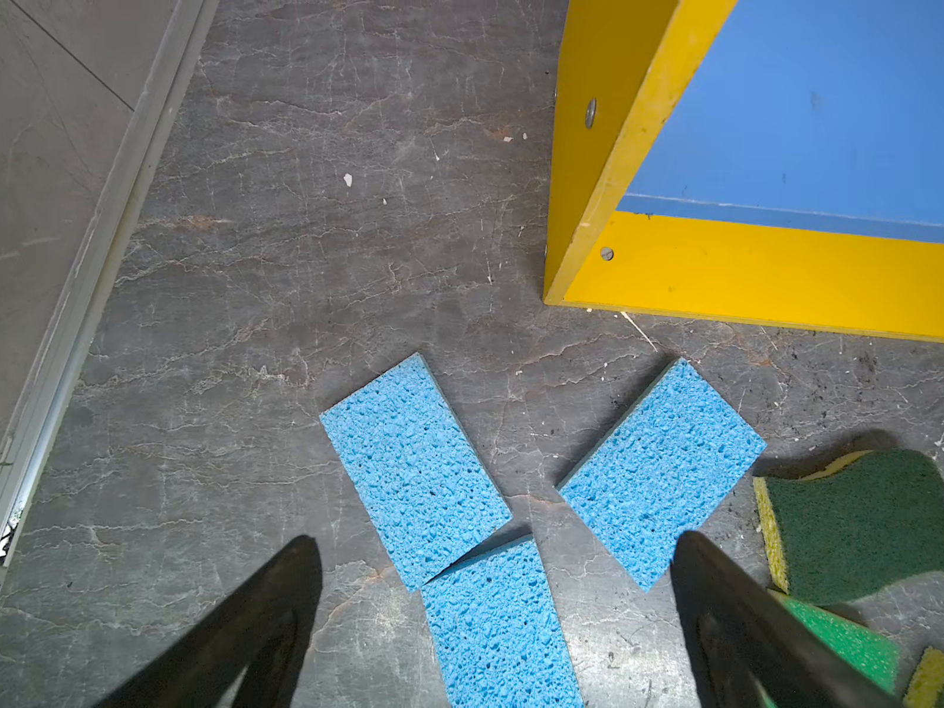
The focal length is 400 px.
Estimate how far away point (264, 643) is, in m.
0.076
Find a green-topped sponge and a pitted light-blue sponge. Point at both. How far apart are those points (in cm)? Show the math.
Green-topped sponge: at (858, 524), depth: about 24.3 cm
Pitted light-blue sponge: at (429, 495), depth: about 25.1 cm
Difference across the image: about 26.5 cm
Depth difference = 25.1 - 24.3 = 0.8 cm
Straight-line distance = sqrt(difference across the image^2 + depth difference^2) = sqrt(26.5^2 + 0.8^2) = 26.5 cm
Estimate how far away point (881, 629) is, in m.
0.255
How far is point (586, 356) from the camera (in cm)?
28.6
